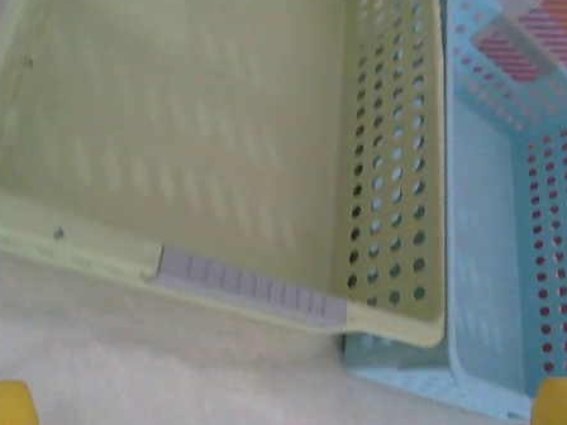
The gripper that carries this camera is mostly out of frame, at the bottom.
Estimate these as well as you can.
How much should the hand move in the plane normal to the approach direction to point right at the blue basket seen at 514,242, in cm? 21 cm right / 14 cm down
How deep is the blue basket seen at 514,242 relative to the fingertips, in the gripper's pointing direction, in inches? 13 in
